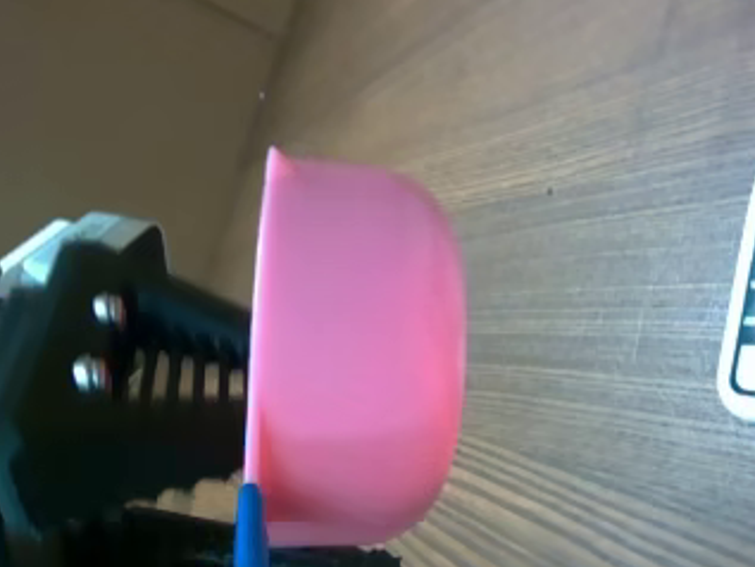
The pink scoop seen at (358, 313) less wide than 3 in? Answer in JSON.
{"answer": true}
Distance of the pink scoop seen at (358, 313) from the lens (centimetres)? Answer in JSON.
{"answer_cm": 11.2}
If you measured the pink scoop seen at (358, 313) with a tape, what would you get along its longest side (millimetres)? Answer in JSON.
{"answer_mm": 59}
